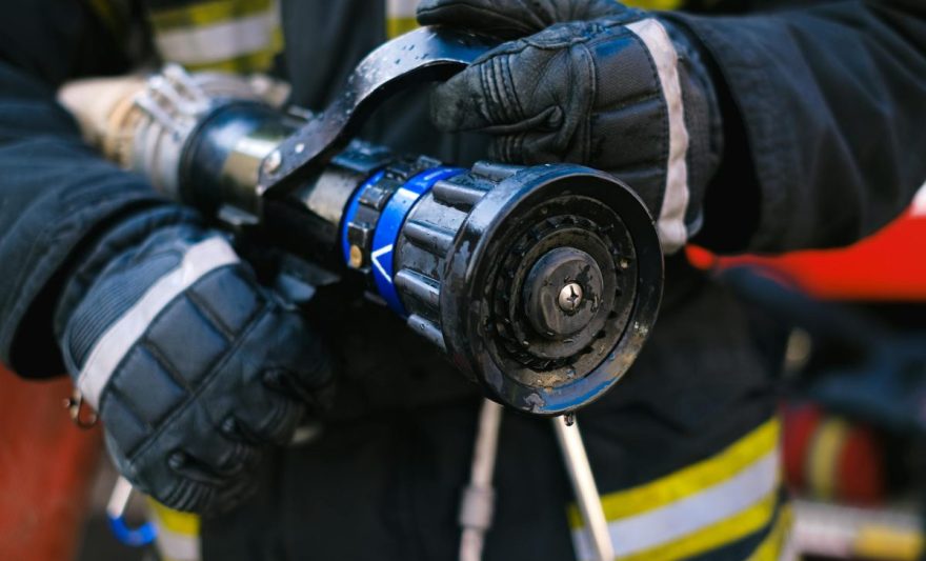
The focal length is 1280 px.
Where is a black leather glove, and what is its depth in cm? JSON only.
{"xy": [186, 358], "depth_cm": 60.1}
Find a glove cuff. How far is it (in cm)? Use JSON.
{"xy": [113, 251], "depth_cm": 64.7}
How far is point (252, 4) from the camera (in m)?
0.809
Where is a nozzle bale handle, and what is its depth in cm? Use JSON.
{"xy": [366, 97], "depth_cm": 58.5}
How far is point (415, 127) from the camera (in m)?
0.697
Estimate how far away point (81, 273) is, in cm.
64.6
